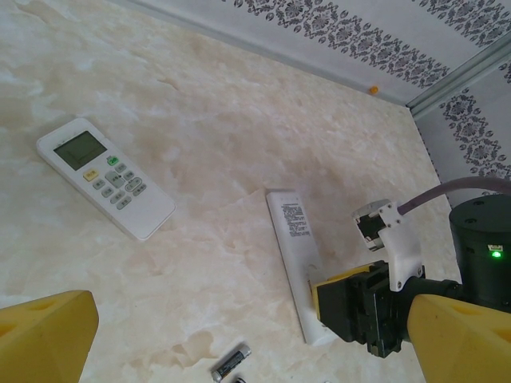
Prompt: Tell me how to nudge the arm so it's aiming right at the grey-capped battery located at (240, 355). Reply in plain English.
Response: For a straight-on approach to the grey-capped battery located at (240, 355), shift the end effector 0.4 inches to the left and 7.7 inches down.

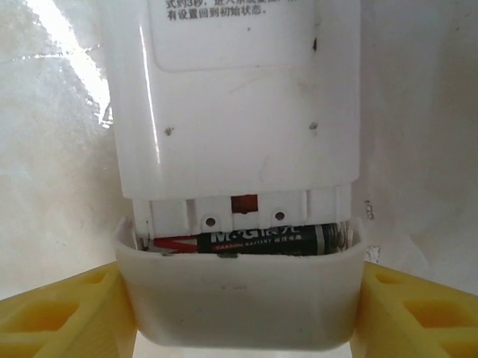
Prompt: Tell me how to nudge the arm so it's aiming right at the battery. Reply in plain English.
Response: For a straight-on approach to the battery, shift the end effector 0.6 inches to the right and 0.7 inches up.

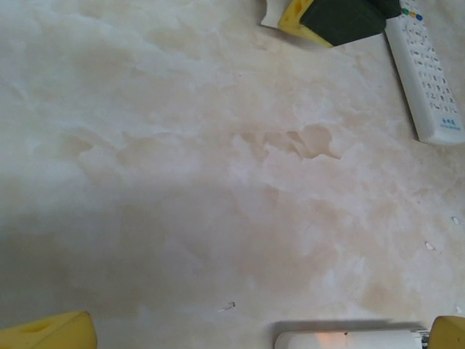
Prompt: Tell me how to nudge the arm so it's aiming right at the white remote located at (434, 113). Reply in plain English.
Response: For a straight-on approach to the white remote, shift the end effector 5.8 inches to the right and 0.8 inches up.

